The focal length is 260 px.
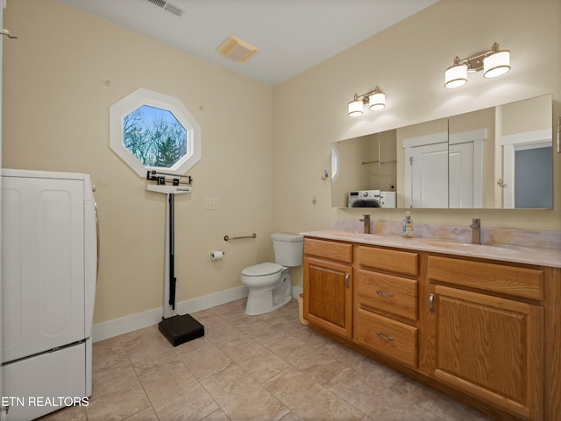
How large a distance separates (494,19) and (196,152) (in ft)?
8.76

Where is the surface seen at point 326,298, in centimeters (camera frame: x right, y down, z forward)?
(38, 73, 213)

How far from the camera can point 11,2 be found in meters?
1.85

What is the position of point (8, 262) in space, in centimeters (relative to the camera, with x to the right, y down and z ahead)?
(-137, 26, 128)

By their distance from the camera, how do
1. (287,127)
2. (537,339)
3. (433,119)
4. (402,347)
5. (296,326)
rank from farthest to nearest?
(287,127), (296,326), (433,119), (402,347), (537,339)

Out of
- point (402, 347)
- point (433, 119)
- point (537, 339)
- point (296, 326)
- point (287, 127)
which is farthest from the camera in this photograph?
point (287, 127)

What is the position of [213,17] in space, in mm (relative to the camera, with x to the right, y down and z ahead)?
(-575, -1655, 2191)

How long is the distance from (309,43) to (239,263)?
8.33 ft

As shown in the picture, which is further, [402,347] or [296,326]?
[296,326]

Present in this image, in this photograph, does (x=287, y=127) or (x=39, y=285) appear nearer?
(x=39, y=285)

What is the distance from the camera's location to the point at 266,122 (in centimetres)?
346

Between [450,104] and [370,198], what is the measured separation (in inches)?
37.5

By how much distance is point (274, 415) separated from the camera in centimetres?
140

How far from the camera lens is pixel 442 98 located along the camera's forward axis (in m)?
2.01

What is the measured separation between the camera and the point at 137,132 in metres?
2.51

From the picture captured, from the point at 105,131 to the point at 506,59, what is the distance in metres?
3.06

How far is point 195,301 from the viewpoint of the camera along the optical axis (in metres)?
2.77

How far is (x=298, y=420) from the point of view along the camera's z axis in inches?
53.8

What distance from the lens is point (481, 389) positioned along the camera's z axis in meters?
1.33

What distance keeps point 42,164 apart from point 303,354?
249cm

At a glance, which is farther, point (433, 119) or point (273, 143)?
point (273, 143)

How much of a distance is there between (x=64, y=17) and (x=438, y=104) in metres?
3.06

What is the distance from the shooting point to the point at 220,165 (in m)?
2.98
